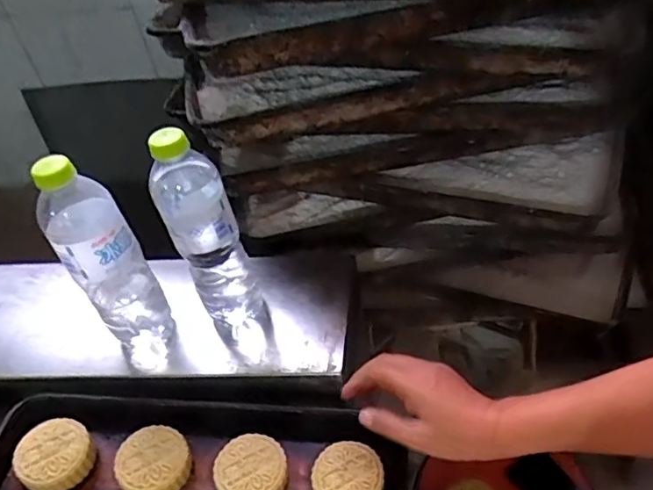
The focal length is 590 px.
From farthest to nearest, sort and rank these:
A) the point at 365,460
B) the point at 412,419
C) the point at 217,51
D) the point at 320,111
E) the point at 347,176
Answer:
1. the point at 347,176
2. the point at 320,111
3. the point at 217,51
4. the point at 365,460
5. the point at 412,419

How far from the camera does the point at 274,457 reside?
0.555 m

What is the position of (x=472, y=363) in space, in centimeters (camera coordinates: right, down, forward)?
(30.2, 24.4, 118.4)

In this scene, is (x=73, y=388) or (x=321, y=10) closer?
(x=73, y=388)

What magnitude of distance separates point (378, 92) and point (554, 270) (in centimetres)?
40.4

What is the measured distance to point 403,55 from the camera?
66.4cm

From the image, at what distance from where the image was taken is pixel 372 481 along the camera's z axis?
531mm

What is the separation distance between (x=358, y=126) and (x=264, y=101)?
0.395 ft

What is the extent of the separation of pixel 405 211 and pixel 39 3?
0.841m

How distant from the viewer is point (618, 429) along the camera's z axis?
0.425 meters

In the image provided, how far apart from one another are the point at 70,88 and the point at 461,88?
0.904m

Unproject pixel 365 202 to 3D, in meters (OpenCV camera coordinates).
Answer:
(0.055, -0.059, 0.819)

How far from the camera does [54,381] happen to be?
2.077ft

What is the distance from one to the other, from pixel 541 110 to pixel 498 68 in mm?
87

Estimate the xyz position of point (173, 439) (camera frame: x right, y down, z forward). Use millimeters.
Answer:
(-147, 187, 570)

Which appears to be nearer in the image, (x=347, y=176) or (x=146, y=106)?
(x=347, y=176)

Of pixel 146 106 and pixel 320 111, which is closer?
pixel 320 111

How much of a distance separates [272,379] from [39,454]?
22.4 centimetres

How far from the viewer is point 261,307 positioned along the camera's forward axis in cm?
66.2

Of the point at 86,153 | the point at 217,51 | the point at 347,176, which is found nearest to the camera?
the point at 217,51

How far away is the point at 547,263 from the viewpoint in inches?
34.25

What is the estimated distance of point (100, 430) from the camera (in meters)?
0.603

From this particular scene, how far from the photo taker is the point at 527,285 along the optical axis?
877mm
